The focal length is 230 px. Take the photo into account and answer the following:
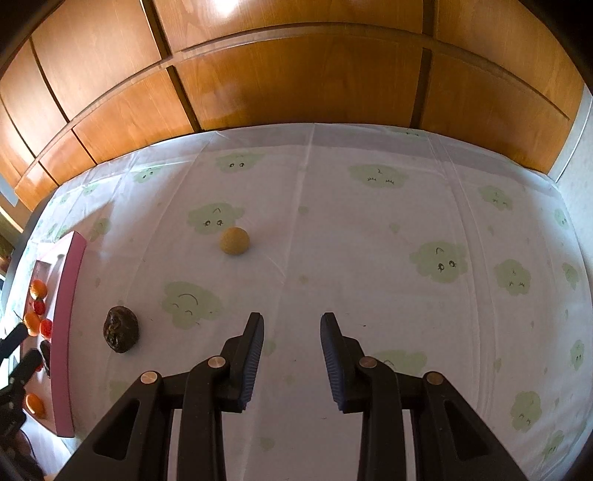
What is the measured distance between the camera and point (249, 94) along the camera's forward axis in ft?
0.93

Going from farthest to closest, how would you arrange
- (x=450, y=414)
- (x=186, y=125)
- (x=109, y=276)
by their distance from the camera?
(x=186, y=125), (x=109, y=276), (x=450, y=414)

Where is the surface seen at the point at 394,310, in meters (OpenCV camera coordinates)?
(0.082, 0.041, 0.167)

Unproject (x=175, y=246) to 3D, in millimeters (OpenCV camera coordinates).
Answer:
(-124, -14, 220)

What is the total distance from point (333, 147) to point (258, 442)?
0.32 meters

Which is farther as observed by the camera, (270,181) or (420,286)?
(270,181)

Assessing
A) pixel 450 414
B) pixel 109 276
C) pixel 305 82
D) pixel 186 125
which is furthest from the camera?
pixel 186 125

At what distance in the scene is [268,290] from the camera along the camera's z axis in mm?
187

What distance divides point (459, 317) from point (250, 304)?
18.2cm

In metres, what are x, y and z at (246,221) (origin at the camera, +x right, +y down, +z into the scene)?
(-0.046, -0.038, 0.225)

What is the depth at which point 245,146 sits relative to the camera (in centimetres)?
28.7

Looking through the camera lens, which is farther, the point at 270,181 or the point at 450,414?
the point at 270,181

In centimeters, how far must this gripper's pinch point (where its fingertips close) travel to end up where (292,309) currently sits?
4.8

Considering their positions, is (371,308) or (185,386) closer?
(185,386)

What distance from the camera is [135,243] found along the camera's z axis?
0.23 meters

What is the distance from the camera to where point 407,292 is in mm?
172

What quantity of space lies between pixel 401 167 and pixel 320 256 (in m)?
0.16

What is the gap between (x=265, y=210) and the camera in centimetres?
22.8

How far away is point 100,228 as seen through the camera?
25.6cm

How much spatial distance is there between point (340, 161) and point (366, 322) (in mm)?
188

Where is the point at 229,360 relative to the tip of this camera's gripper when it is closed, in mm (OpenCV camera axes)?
(-25, 2, -51)

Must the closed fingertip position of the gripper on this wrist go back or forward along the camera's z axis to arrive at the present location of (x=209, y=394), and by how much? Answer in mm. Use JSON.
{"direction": "back", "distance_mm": 69}

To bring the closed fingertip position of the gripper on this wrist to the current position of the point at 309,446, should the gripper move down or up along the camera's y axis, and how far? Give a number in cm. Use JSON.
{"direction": "down", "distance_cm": 9.8}

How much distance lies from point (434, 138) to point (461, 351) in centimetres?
30.4

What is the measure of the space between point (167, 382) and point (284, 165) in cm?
25.1

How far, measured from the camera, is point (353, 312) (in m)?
0.17

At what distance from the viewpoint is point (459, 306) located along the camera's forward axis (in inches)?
6.22
